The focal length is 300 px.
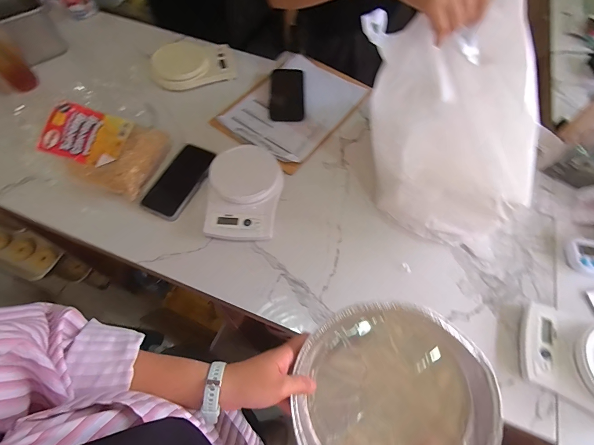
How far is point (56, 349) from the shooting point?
292mm

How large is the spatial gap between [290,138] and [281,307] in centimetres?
35.5

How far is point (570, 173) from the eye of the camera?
0.605 meters

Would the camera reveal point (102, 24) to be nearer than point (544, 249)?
No

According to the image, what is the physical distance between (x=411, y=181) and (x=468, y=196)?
0.287 ft

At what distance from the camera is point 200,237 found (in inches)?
21.18

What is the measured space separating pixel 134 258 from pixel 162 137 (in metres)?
0.244

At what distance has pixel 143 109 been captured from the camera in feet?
2.177

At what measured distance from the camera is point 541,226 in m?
0.568

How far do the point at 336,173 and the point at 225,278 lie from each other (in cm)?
30.1

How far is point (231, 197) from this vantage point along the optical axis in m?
0.549

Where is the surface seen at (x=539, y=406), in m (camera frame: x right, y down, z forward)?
(0.343, 0.261, 0.430)

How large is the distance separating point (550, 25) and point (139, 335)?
1.250 meters

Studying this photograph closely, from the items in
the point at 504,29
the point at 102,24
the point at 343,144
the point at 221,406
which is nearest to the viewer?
the point at 221,406

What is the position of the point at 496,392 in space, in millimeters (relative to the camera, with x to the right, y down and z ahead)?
(218, 186, 332)

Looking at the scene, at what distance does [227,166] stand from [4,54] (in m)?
0.586

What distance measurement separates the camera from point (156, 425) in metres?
0.192

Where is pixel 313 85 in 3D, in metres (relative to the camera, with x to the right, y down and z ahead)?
(0.038, -0.321, 0.714)

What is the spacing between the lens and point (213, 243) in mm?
536

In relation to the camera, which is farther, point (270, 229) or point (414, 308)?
point (270, 229)

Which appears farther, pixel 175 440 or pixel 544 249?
pixel 544 249

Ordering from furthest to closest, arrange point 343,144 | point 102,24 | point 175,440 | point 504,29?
point 102,24, point 343,144, point 504,29, point 175,440

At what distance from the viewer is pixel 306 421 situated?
14.36 inches
